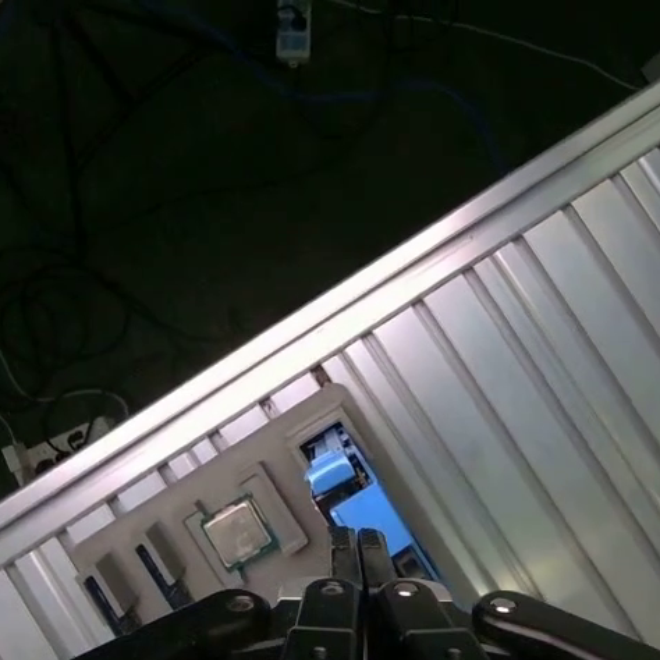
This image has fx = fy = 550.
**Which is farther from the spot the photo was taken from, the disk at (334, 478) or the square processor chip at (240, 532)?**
the square processor chip

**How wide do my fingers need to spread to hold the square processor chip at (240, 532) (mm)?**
37mm

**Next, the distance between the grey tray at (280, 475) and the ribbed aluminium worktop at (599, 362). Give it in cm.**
22.3cm

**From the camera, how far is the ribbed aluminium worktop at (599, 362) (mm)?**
365mm

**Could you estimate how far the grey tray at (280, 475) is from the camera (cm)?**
35.1cm

